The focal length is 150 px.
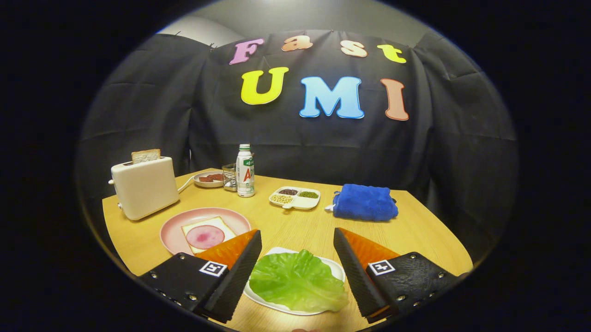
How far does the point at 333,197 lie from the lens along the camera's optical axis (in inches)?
21.98

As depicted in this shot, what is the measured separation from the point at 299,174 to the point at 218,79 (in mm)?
1012

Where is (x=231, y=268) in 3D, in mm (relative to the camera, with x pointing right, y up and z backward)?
(-42, -69, -68)

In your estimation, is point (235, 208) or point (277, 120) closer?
point (235, 208)

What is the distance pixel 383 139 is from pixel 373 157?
132mm

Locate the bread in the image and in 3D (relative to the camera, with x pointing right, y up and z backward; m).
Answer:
[221,226], at (-0.168, -0.136, -0.276)

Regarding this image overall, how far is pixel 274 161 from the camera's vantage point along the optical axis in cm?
85.0

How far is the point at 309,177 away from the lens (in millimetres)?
836

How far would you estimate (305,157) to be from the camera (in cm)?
81.9

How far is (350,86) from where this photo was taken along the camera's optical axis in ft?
2.269

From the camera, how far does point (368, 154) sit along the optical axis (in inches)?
29.68

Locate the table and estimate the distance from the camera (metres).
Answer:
(416, 221), 0.324 metres

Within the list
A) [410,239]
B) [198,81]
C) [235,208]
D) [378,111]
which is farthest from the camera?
[198,81]

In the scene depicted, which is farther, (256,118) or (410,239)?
(256,118)

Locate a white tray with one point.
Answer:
(277, 305)

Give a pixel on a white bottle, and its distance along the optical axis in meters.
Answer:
(244,170), 0.502 meters

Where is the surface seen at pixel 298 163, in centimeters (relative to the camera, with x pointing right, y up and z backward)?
(-0.5, 5.7, -83.0)

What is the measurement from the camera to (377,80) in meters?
0.642

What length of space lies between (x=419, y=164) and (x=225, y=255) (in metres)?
1.001

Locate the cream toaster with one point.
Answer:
[143,187]

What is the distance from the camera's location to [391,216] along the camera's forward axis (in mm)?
348

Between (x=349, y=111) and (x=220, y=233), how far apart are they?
820 millimetres

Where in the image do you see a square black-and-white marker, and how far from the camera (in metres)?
[213, 268], 0.059 metres
